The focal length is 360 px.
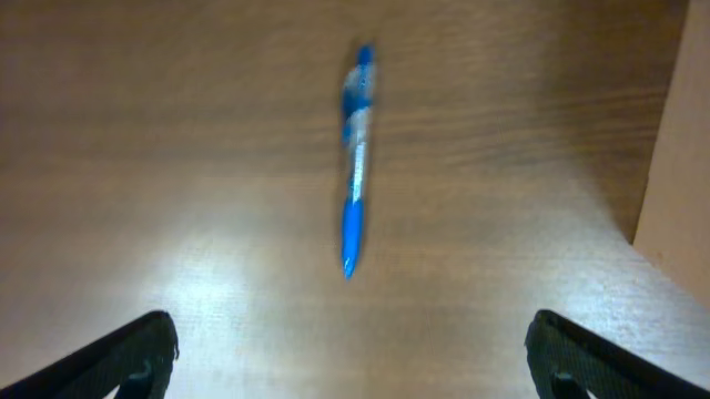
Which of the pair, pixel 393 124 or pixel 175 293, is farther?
pixel 175 293

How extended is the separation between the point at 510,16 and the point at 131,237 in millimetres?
290

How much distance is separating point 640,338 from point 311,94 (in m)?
0.268

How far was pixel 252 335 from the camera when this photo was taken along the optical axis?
0.286 m

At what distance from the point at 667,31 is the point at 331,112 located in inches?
6.93

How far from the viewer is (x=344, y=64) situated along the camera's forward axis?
0.204m

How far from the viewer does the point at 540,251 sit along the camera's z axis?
22.6cm

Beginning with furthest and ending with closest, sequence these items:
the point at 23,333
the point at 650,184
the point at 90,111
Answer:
1. the point at 23,333
2. the point at 90,111
3. the point at 650,184

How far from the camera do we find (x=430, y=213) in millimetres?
228

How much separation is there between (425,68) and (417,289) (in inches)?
5.69

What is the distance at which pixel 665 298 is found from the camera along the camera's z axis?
22.6 cm

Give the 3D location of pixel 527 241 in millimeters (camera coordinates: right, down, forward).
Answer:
(108, 26, 225)

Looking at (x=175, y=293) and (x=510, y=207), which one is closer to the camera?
(x=510, y=207)

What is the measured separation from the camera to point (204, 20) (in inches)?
8.12

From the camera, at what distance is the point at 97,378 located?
6.7cm

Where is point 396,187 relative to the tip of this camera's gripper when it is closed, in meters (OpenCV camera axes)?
(0.026, -0.042, 0.130)

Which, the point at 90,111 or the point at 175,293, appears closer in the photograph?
the point at 90,111

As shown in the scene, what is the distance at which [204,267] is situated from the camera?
269 mm

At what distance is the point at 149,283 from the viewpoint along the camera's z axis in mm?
282

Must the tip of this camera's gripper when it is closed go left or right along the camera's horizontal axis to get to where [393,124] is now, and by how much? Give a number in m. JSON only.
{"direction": "right", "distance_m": 0.023}

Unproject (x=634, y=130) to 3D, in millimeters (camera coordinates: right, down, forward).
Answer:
(152, -38, 194)

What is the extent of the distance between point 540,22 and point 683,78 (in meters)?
0.072

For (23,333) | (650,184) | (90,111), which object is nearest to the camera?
(650,184)

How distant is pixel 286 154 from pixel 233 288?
0.116 m

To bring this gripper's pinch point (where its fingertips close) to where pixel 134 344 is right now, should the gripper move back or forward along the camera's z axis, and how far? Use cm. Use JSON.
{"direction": "back", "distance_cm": 1.7}

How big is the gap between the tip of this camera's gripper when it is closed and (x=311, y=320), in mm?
189

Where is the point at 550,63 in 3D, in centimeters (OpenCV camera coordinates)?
(10.3, -7.2, 18.9)
